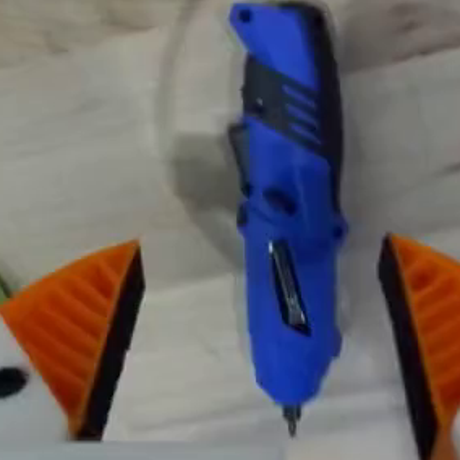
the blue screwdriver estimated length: 22.4 cm
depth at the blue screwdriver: 28.3 cm
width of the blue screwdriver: 5.2 cm
